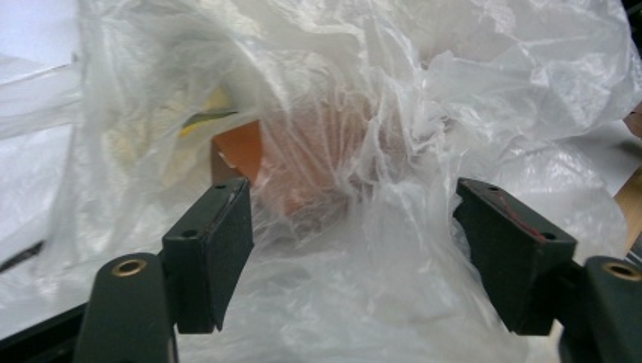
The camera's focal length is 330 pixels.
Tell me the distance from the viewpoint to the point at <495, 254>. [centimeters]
8.3 cm
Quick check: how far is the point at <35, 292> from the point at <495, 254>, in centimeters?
18.2 cm
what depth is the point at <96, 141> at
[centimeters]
20.0 cm
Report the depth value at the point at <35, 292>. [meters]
0.143 m
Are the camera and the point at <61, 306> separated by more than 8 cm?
Yes
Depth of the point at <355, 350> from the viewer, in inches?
5.6 in
